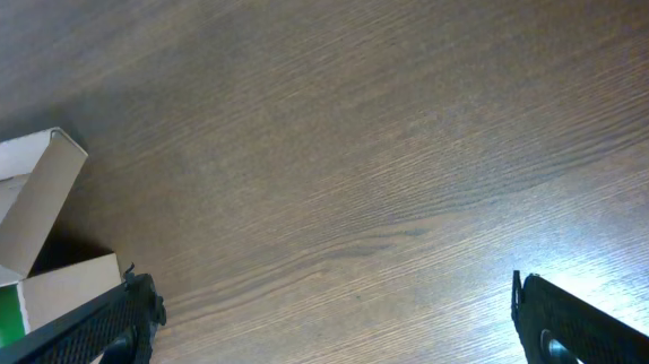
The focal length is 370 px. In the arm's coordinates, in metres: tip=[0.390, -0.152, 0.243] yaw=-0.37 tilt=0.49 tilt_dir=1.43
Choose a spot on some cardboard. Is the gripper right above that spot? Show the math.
Cardboard: at (19, 206)
Going straight down, the gripper lands at: (373, 208)
Offset right in the picture ≈ -0.280 m
Offset up in the picture ≈ 0.006 m
Picture right, in the arm's axes = (cos(yaw), sin(yaw)) = (cos(-0.37), sin(-0.37)) = (0.932, -0.362)
Picture up, in the arm's axes = (-sin(yaw), cos(yaw)) = (0.362, 0.932)
Move = offset right * picture right + offset up * picture up = -0.280 * (0.932, -0.362) + 0.006 * (0.362, 0.932) = (-0.259, 0.107) m
New position = tip + move = (0.390, -0.152) + (-0.259, 0.107) = (0.131, -0.045) m
Distance to move = sqrt((-0.259)^2 + 0.107^2) = 0.280 m
Lined up (within 0.02 m)? 0.280 >= 0.02, so no
